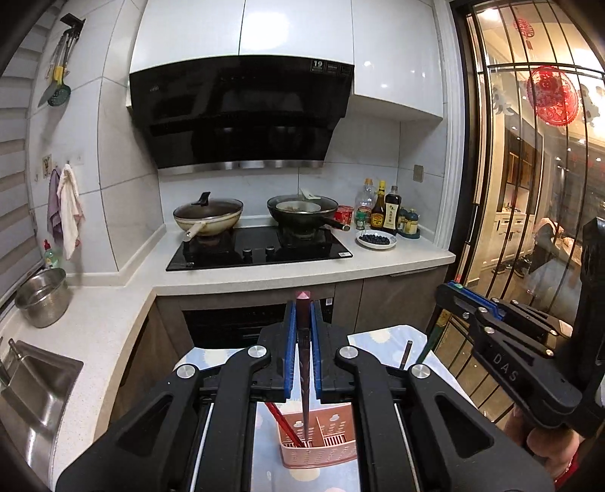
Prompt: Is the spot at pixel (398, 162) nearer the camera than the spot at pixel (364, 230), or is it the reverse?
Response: The spot at pixel (364, 230).

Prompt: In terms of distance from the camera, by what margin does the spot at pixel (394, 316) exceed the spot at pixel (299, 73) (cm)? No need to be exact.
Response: 33 centimetres.

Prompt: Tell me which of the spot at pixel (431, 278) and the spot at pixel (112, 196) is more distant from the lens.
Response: The spot at pixel (431, 278).

